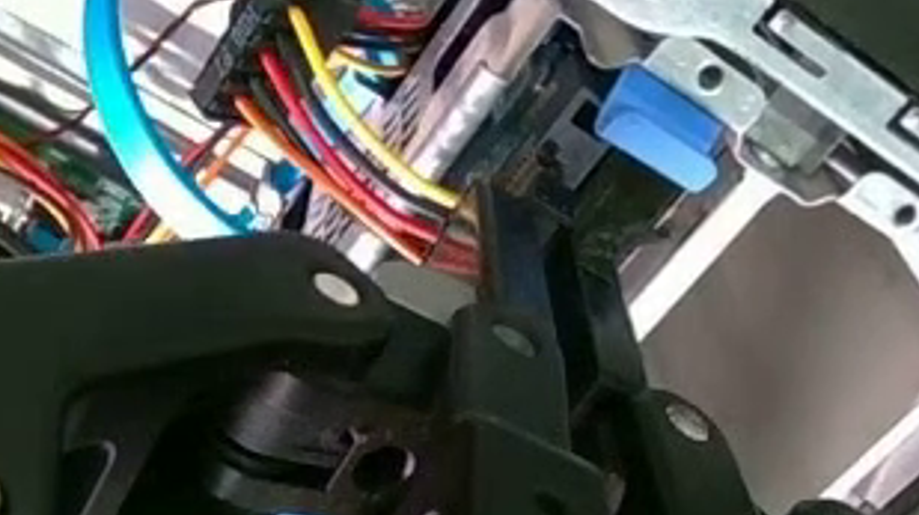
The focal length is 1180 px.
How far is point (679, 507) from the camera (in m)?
0.11
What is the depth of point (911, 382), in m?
0.18
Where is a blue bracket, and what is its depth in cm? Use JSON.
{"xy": [658, 126], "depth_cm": 15.3}
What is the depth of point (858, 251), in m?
0.22
